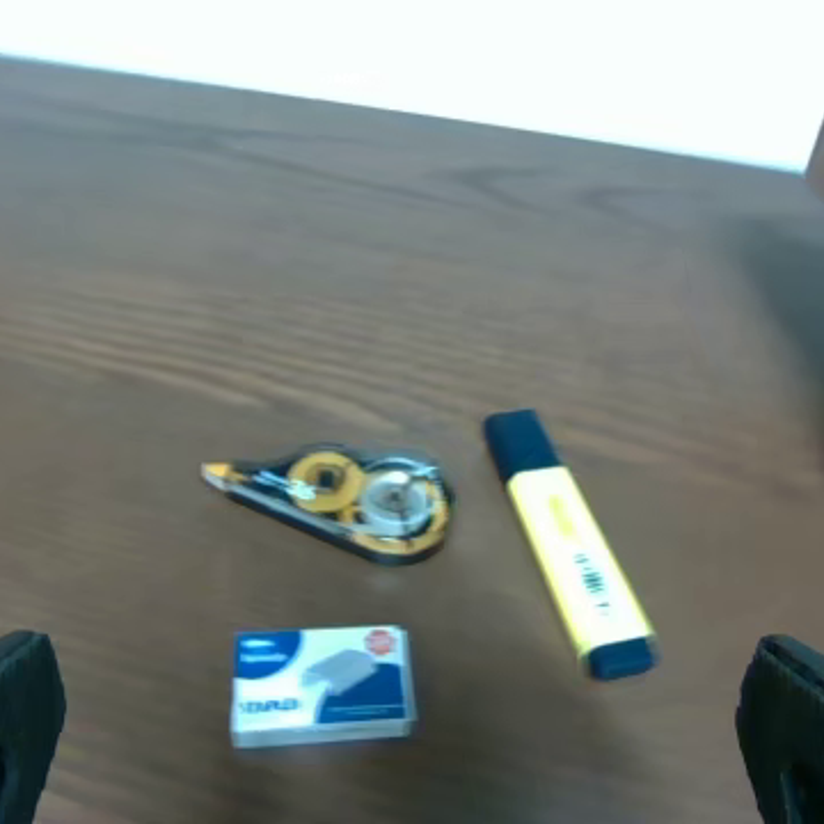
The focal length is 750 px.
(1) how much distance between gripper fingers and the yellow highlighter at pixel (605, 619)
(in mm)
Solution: Approx. 172 mm.
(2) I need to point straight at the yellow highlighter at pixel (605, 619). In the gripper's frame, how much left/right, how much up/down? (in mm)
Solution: 70 mm right, 99 mm down.
